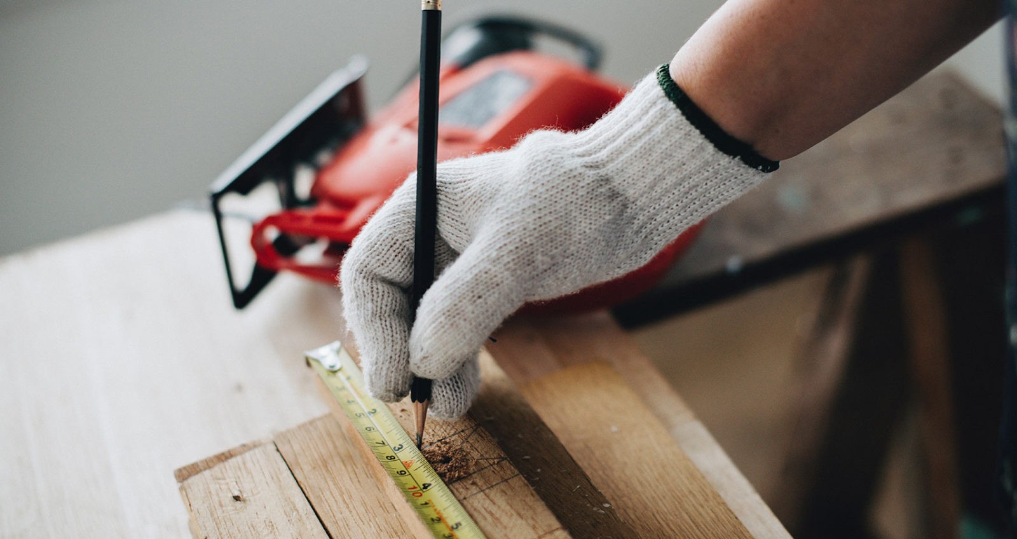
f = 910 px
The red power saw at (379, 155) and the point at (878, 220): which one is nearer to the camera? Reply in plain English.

The red power saw at (379, 155), I think.

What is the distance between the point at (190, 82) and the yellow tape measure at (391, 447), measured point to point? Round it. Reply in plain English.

The distance is about 56 cm.

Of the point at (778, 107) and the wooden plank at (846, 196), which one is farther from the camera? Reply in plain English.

The wooden plank at (846, 196).

